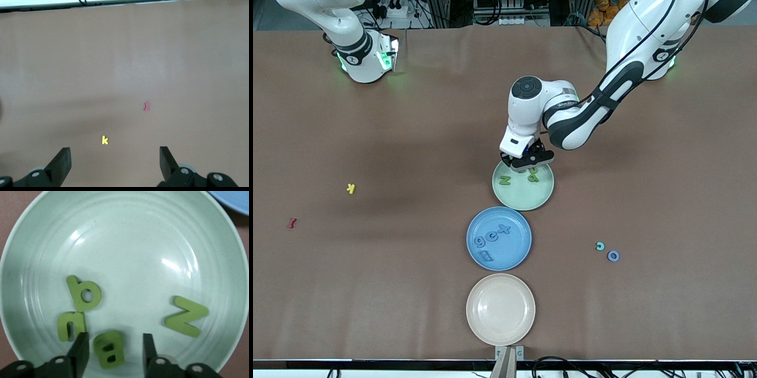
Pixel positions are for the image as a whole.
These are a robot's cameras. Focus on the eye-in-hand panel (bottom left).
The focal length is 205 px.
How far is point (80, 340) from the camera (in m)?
0.147
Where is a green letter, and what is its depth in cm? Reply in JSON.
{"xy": [107, 347], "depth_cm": 17.7}
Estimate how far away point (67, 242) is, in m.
0.177
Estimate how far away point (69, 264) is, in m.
0.179
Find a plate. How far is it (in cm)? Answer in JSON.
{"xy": [131, 213], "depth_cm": 18.0}
